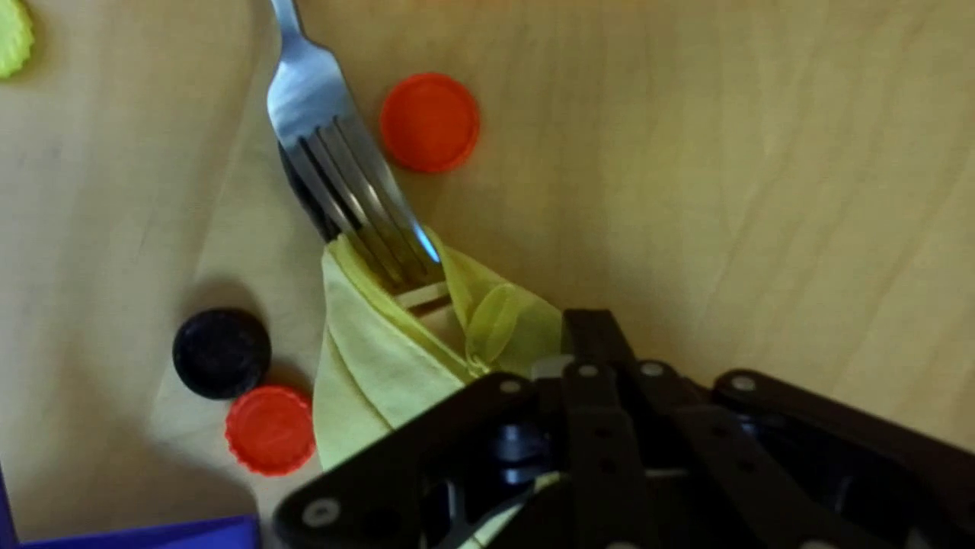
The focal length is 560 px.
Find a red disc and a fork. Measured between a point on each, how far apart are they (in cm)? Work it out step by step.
Red disc: pixel (269, 418), depth ≈ 19.2 cm
Fork: pixel (326, 139), depth ≈ 16.1 cm
Gap in the image plane ≈ 9.2 cm
Depth gap = 19.2 − 16.1 = 3.1 cm
Distance = √(gap in the image plane² + depth gap²) = √(9.2² + 3.1²) = 9.7 cm
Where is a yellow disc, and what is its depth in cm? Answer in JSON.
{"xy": [11, 44], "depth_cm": 18.6}
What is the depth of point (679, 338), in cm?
18.5
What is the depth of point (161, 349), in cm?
19.7
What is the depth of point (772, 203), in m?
0.179
